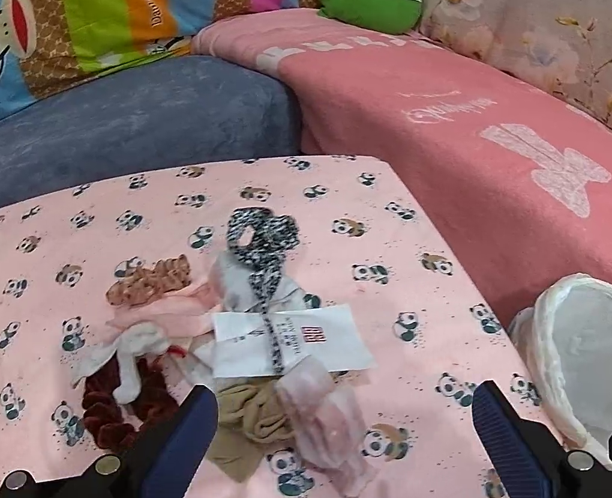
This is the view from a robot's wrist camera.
Input: Of the black-and-white scrunchie and the spot at pixel (325, 195), is the latter farther from the camera? True or false?
Output: True
